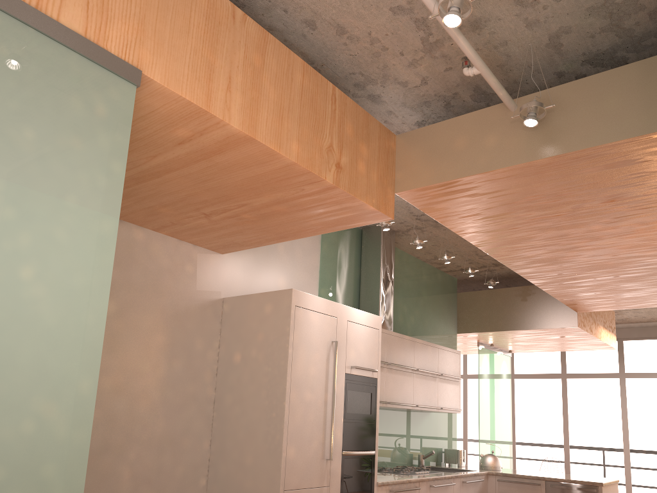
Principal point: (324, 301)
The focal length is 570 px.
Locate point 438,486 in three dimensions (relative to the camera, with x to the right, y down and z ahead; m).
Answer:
(1.08, 1.76, 5.38)

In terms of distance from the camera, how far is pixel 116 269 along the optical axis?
3.74 metres

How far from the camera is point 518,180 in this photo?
130 inches

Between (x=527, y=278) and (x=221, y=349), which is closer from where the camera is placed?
(x=221, y=349)

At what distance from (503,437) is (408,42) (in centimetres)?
714

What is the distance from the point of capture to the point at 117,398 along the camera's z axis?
3664 millimetres

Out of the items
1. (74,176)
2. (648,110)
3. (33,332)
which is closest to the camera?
(33,332)

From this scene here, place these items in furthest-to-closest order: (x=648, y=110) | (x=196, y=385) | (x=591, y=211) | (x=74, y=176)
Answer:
(x=196, y=385) > (x=591, y=211) > (x=648, y=110) > (x=74, y=176)

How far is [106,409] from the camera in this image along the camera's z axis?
11.8ft

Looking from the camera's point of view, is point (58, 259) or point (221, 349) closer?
point (58, 259)

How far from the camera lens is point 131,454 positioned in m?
3.70

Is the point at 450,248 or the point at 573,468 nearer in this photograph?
the point at 450,248

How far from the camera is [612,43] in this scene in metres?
2.99

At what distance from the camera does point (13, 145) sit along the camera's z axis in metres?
1.73

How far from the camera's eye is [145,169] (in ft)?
9.81

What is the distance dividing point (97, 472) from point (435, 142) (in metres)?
2.91

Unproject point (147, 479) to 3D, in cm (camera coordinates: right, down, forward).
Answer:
(-118, 119, 379)

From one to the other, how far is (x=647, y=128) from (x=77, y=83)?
8.28ft

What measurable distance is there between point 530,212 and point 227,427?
2.61 m

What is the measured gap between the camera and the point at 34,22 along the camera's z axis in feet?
5.94

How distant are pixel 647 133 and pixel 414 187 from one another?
1.27m

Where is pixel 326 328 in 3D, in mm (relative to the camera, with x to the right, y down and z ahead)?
(19, 208, 4300)

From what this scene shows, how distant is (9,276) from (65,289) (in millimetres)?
173
